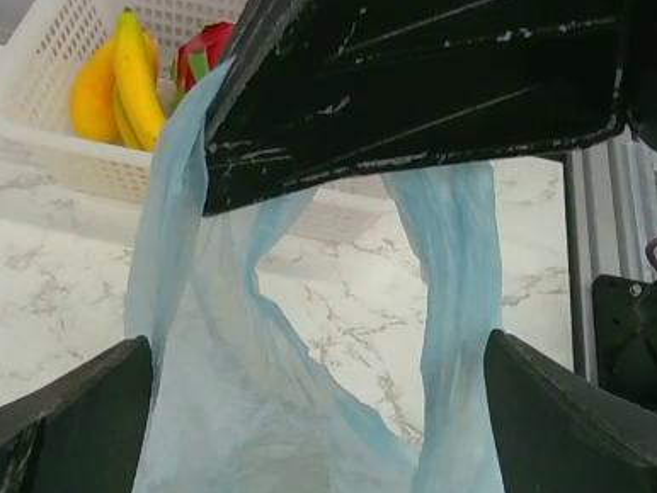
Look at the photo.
1. depth of the spot at (142, 199)
Measure in inches.
about 23.0 inches
2. Camera-wise, the spot at (28, 140) or the spot at (482, 87), which is closer?
the spot at (482, 87)
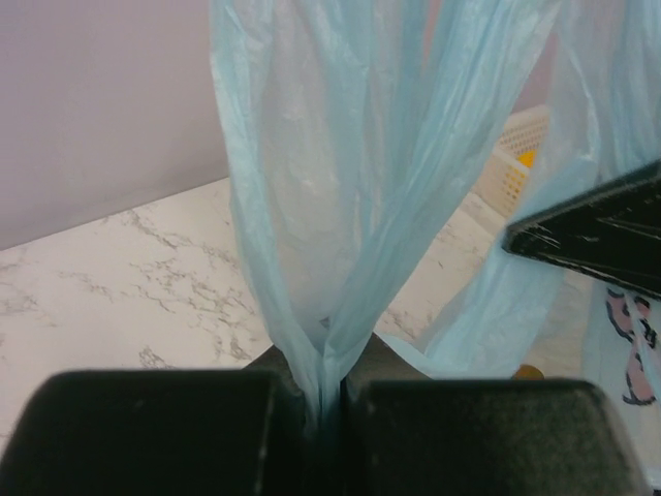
3. depth of the spot at (296, 369)
Measure in inches.
about 3.2 inches
4. Camera-wise, the spot at (17, 270) or the spot at (522, 229), which is closer?
the spot at (522, 229)
